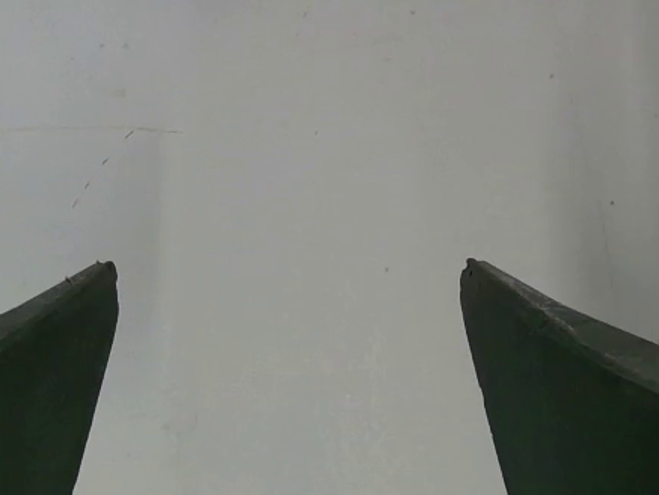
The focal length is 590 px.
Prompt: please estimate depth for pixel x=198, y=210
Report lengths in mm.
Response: Depth: 311 millimetres.

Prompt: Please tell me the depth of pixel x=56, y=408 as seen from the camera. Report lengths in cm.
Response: Maybe 10.9 centimetres.

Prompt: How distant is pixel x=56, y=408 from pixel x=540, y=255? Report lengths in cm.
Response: Roughly 32.1 centimetres.

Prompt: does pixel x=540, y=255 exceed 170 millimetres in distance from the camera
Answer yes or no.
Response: Yes.

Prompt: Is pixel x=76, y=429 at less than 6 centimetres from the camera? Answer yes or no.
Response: No.

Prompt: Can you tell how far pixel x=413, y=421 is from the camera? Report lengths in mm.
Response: Roughly 336 millimetres from the viewpoint.

